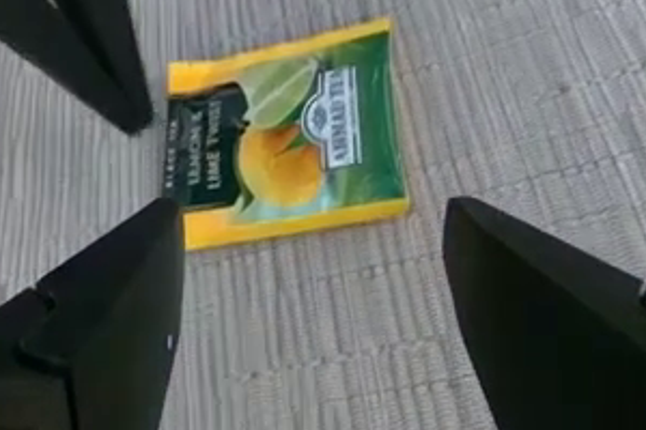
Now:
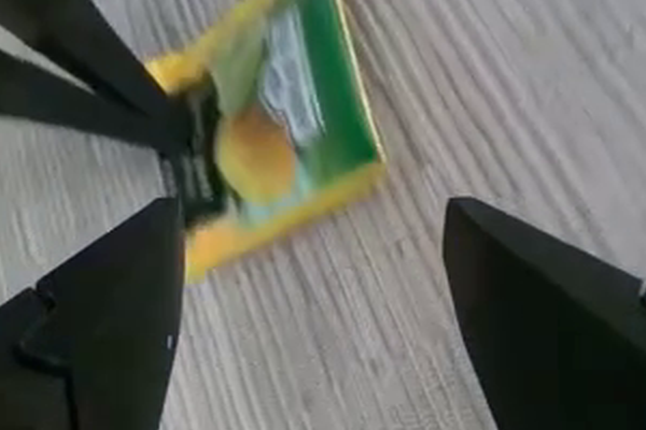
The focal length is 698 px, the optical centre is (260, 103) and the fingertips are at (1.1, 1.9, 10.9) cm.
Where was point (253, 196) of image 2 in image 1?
[267, 198]
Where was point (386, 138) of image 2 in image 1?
[414, 185]
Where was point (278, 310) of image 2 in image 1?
[269, 297]
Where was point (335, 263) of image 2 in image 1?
[342, 266]
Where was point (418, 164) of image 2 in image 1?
[436, 207]
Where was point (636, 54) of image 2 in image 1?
[601, 182]
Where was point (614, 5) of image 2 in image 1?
[593, 139]
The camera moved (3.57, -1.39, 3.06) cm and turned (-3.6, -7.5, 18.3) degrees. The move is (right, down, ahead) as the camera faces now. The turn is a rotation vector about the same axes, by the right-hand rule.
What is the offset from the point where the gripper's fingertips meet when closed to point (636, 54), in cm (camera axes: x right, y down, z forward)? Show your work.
Same point in image 1: (601, 182)
Lens distortion: small
Without the rotation = (601, 182) rotated by (3.6, 7.5, -18.3) degrees = (722, 8)
Shift in x = 722 − 636 = 86 px
Pixels from centre = 722 − 260 = 462 px
Depth = (focal length × move right − pixels from centre × move ahead) / shift = (698 × 3.57 − 462 × 3.06) / 86 = (2491.86 − 1413.72) / 86 = 1078.14 / 86 = 12.5 cm
Right of the camera = (x − centre x) × depth / focal length = (636 − 260) × 12.5 / 698 = 6.7 cm
Down from the camera = (y − centre y) × depth / focal length = (54 − 103) × 12.5 / 698 = -0.9 cm
From the fingertips = (right, down, depth) − fingertips = (6.7, -0.9, 12.5) − (1.1, 1.9, 10.9) = (5.6, -2.8, 1.6) cm
Would closing now pinch that exact spot? no
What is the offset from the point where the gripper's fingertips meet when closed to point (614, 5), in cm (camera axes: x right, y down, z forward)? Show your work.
Same point in image 1: (593, 139)
Lens distortion: small
Without the rotation = (593, 139) rotated by (3.6, 7.5, -18.3) degrees = (700, -33)
Shift in x = 700 − 614 = 86 px
Pixels from centre = 700 − 260 = 440 px
Depth = (focal length × move right − pixels from centre × move ahead) / shift = (698 × 3.57 − 440 × 3.06) / 86 = (2491.86 − 1346.4) / 86 = 1145.46 / 86 = 13.3 cm
Right of the camera = (x − centre x) × depth / focal length = (614 − 260) × 13.3 / 698 = 6.7 cm
Down from the camera = (y − centre y) × depth / focal length = (5 − 103) × 13.3 / 698 = -1.9 cm
From the fingertips = (right, down, depth) − fingertips = (6.7, -1.9, 13.3) − (1.1, 1.9, 10.9) = (5.6, -3.8, 2.4) cm
Would closing now pinch that exact spot? no
